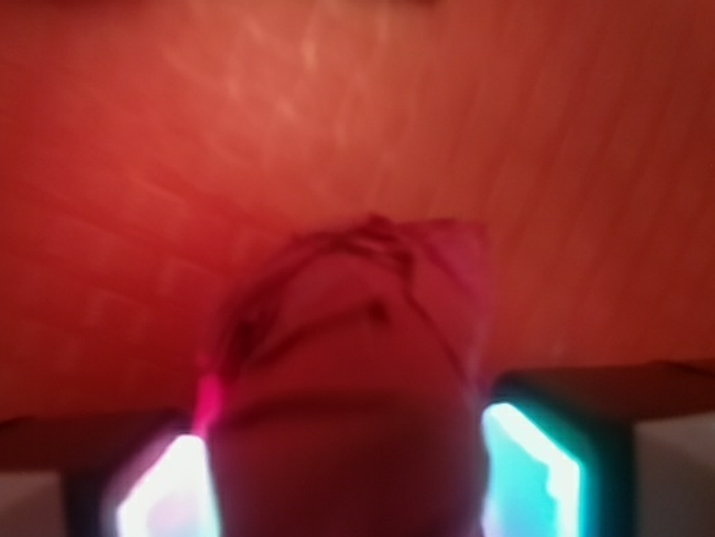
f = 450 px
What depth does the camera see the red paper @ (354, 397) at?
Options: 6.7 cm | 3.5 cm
6.7 cm
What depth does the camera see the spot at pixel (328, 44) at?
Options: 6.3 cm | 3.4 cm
6.3 cm
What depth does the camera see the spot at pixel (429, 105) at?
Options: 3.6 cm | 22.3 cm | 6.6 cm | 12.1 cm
6.6 cm
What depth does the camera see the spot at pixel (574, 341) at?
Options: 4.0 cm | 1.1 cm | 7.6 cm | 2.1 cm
7.6 cm
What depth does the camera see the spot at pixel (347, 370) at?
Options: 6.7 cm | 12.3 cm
6.7 cm
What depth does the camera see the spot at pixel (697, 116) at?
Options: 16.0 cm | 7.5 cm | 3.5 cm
7.5 cm
